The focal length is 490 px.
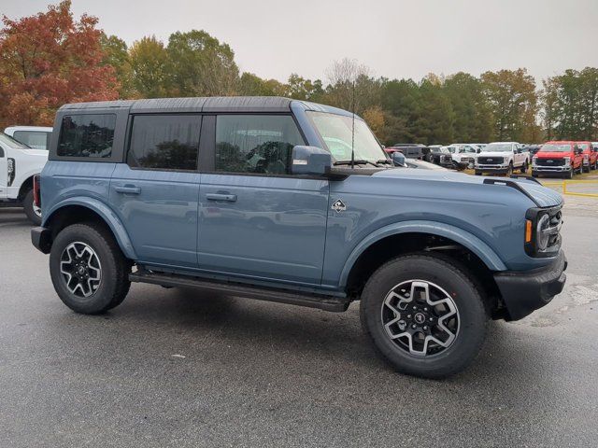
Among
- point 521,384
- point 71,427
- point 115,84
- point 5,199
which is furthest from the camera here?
point 115,84

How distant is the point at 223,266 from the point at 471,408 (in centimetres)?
217

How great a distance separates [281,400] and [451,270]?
4.75 ft

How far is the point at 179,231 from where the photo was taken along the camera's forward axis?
4273 millimetres

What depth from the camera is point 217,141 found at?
13.9ft

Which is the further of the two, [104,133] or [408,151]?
[408,151]

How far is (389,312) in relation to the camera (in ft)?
11.9

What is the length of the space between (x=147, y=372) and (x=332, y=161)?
210cm

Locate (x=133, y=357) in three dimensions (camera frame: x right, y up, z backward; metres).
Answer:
(-1.29, -1.05, -3.83)

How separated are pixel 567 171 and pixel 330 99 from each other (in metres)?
20.4

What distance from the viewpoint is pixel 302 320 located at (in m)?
4.80

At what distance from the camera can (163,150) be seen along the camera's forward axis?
4465 mm

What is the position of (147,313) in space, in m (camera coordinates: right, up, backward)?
(-1.54, -0.90, -4.97)

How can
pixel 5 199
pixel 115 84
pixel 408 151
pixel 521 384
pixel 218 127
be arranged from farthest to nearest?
pixel 408 151
pixel 115 84
pixel 5 199
pixel 218 127
pixel 521 384

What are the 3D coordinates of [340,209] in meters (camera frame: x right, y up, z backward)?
(0.31, 0.11, -3.67)

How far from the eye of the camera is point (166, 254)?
14.4 ft

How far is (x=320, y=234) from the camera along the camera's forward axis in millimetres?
3738

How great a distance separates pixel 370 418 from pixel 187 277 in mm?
2154

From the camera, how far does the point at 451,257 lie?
11.8 ft

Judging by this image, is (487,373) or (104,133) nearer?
(487,373)

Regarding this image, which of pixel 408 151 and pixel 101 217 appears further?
pixel 408 151

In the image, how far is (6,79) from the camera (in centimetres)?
1502

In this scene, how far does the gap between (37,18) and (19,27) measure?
64 cm
